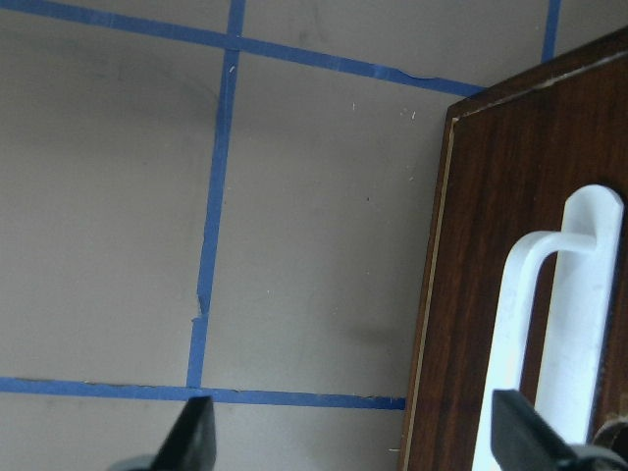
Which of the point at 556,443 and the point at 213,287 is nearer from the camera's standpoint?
the point at 556,443

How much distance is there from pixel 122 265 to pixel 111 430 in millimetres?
114

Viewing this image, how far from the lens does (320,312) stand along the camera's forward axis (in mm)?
332

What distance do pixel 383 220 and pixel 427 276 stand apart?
5.3cm

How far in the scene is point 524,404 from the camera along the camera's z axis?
133 millimetres

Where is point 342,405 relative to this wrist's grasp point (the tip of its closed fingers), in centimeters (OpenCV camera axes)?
(0.7, 7.0, 18.1)

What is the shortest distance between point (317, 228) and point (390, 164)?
0.235 feet

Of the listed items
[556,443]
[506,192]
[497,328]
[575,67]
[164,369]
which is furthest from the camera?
[164,369]

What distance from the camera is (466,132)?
1.008ft

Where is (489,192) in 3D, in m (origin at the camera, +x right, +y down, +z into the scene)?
(0.102, -0.024, 0.272)

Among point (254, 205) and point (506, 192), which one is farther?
point (254, 205)

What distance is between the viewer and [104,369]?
12.01 inches

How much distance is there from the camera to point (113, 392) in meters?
0.307

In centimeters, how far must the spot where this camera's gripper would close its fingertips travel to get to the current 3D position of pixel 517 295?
7.9

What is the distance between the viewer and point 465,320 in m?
0.281

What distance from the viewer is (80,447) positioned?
0.305 metres

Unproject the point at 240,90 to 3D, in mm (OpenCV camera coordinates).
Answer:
(-54, -97, 310)

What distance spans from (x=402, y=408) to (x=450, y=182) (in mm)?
177

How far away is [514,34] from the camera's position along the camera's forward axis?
1.134ft

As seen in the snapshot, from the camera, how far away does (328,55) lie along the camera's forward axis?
1.048 ft

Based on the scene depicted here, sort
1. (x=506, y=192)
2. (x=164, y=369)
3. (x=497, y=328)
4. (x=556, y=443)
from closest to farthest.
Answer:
(x=556, y=443), (x=497, y=328), (x=506, y=192), (x=164, y=369)

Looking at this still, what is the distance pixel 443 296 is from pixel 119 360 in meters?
0.225

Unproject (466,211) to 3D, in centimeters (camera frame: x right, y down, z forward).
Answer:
(9.5, -1.4, 29.4)

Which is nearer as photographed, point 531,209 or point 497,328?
point 497,328

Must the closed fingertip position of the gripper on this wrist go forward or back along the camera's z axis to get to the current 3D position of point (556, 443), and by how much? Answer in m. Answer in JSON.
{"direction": "back", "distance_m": 0.047}

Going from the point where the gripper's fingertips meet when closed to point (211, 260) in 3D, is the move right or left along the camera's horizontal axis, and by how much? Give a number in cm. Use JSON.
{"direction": "left", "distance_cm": 8.6}

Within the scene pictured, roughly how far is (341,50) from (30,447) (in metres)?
0.343
